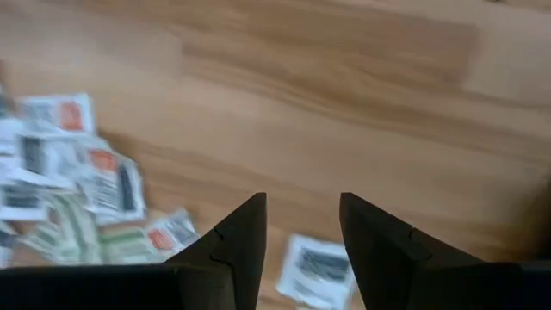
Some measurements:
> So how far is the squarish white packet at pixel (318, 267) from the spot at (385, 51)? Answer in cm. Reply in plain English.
approx 14.6 centimeters
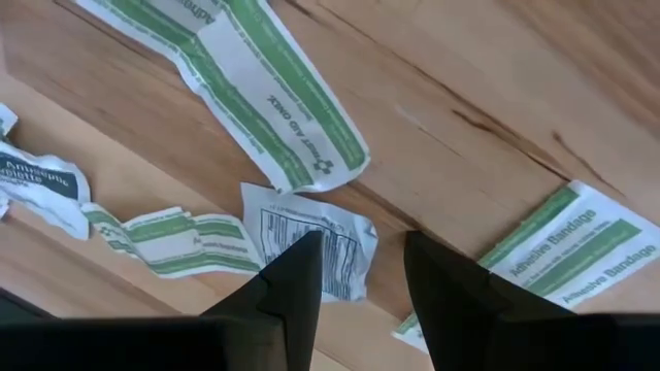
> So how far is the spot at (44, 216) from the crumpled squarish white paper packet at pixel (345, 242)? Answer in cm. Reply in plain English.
approx 13.6 centimeters
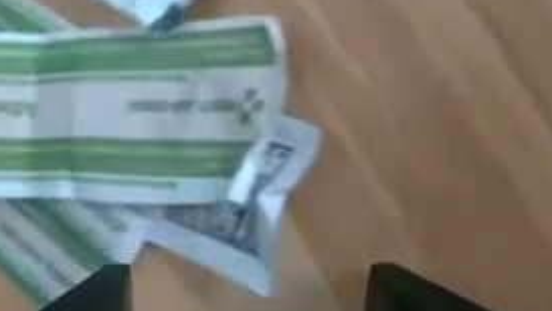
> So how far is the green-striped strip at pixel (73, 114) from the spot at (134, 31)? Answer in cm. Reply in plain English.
approx 2.1 centimeters
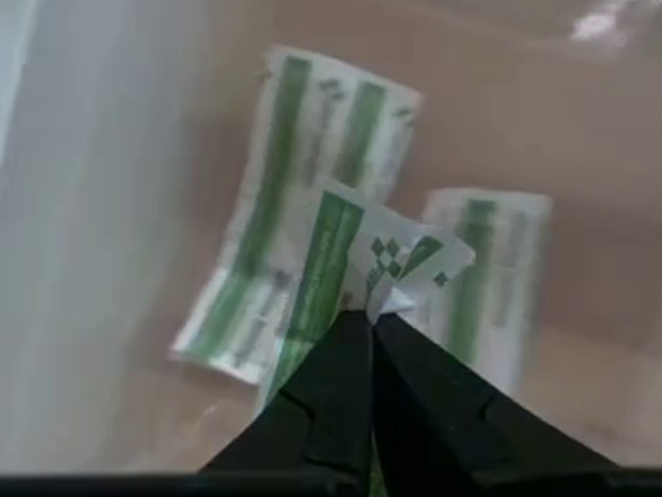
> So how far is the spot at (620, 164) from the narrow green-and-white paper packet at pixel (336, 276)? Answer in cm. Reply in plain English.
approx 7.7 centimeters
